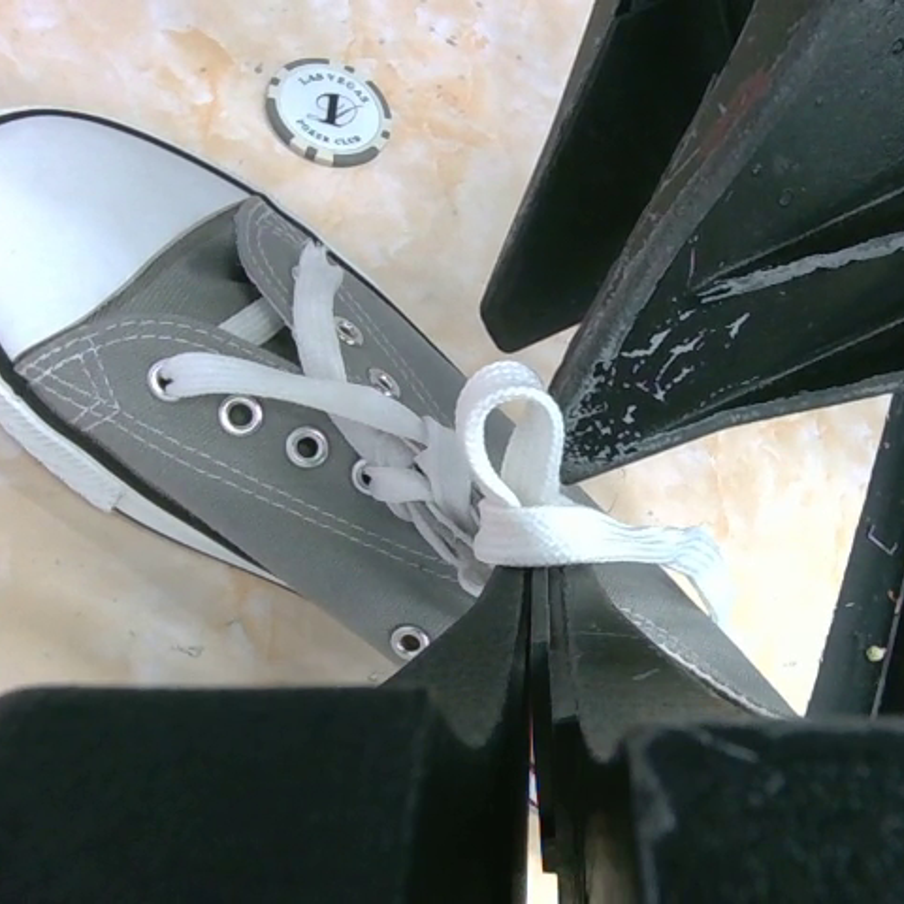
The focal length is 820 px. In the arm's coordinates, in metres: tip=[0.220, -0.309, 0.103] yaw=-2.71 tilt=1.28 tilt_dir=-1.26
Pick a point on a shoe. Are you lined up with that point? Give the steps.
Shoe: at (191, 358)
Spot straight below the gripper: (546, 557)
Offset right in the image: about -0.068 m
Offset up in the image: about 0.044 m
Image right, in the arm's axes = (cos(yaw), sin(yaw)) = (cos(-2.71), sin(-2.71)) = (-0.908, -0.418)
Image up, in the arm's axes = (-sin(yaw), cos(yaw)) = (0.418, -0.908)
Move = offset right * image right + offset up * image up = -0.068 * (-0.908, -0.418) + 0.044 * (0.418, -0.908) = (0.080, -0.012) m
New position = tip + move = (0.220, -0.309) + (0.080, -0.012) = (0.300, -0.321) m
Length of the move = sqrt(0.080^2 + (-0.012)^2) = 0.081 m
Lined up (within 0.02 m)? 0.081 >= 0.02, so no
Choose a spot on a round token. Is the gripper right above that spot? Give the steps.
Round token: at (330, 117)
Spot straight below the gripper: (546, 557)
Offset right in the image: about -0.044 m
Offset up in the image: about 0.161 m
Image right, in the arm's axes = (cos(yaw), sin(yaw)) = (cos(-2.71), sin(-2.71)) = (-0.908, -0.418)
Image up, in the arm's axes = (-sin(yaw), cos(yaw)) = (0.418, -0.908)
Move = offset right * image right + offset up * image up = -0.044 * (-0.908, -0.418) + 0.161 * (0.418, -0.908) = (0.107, -0.128) m
New position = tip + move = (0.220, -0.309) + (0.107, -0.128) = (0.327, -0.437) m
Length of the move = sqrt(0.107^2 + (-0.128)^2) = 0.167 m
Lined up (within 0.02 m)? 0.167 >= 0.02, so no
